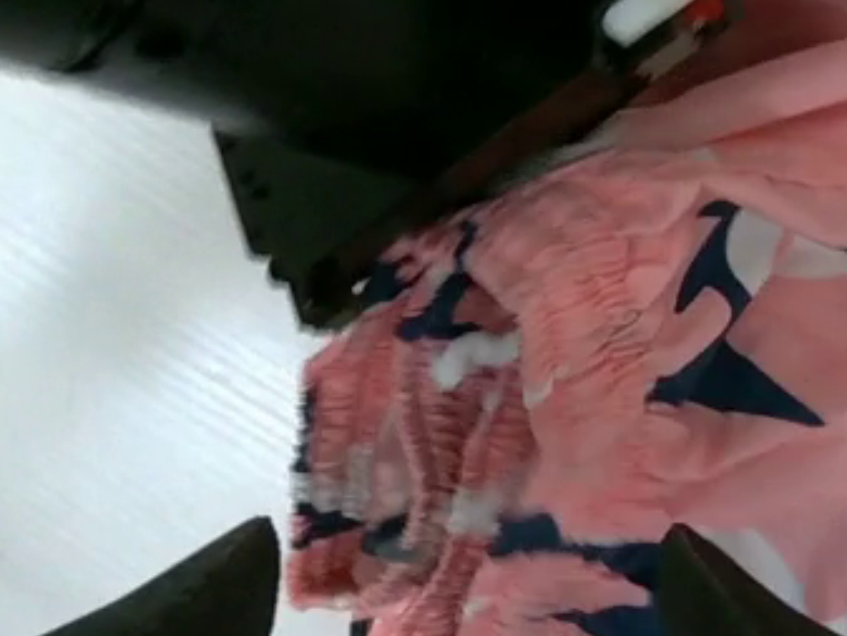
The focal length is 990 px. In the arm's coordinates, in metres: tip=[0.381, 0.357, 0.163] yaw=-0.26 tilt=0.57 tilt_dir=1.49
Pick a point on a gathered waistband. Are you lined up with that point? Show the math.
Gathered waistband: at (456, 448)
Going straight down, the gripper lands at: (514, 408)
Error right in the image ≈ -0.014 m
Error up in the image ≈ -0.011 m
Image right, in the arm's axes = (cos(yaw), sin(yaw)) = (cos(-0.26), sin(-0.26)) = (0.966, -0.257)
Image up, in the arm's axes = (-sin(yaw), cos(yaw)) = (0.257, 0.966)
Move = error right × image right + error up × image up = -0.014 × (0.966, -0.257) + (-0.011) × (0.257, 0.966) = (-0.016, -0.007) m
Target = tip + move = (0.381, 0.357) + (-0.016, -0.007) = (0.365, 0.350) m
Length of the move = √((-0.016)² + (-0.007)²) = 0.017 m
Lined up (within 0.02 m)? 0.017 < 0.02, so yes
